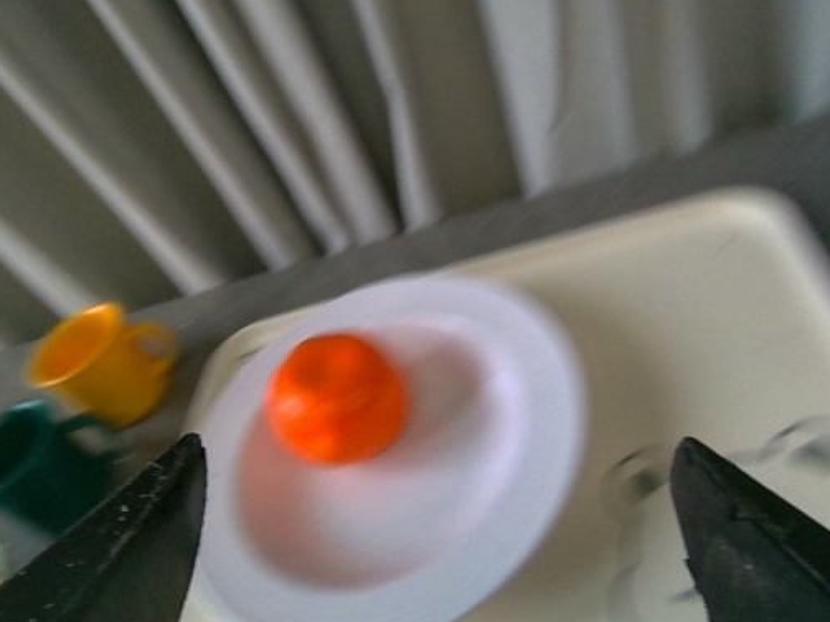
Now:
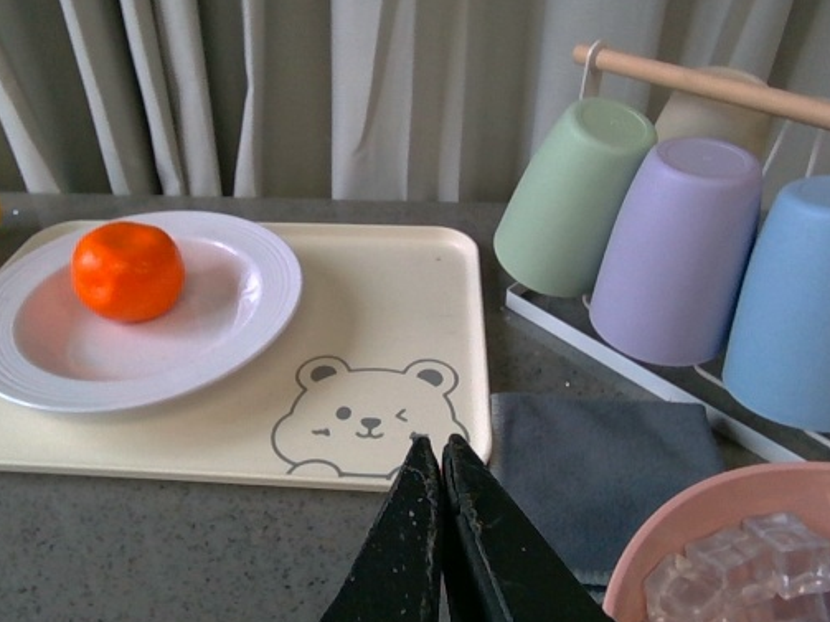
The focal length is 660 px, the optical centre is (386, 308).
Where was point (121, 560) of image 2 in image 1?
out of view
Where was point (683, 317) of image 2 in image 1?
out of view
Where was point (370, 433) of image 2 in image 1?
hidden
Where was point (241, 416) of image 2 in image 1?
[561, 584]
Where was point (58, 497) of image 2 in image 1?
out of view
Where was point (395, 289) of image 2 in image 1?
[685, 311]
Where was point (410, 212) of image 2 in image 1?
[645, 183]
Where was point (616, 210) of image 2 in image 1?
out of view
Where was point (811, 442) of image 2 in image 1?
out of view
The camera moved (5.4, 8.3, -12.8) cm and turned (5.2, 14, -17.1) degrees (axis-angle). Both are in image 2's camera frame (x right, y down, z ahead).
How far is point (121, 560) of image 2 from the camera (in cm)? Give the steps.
In image 1: out of view, so can't triangulate
Depth by eye ≈ 32.2 cm
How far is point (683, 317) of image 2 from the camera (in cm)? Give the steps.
In image 1: out of view, so can't triangulate
Depth by eye ≈ 33.6 cm
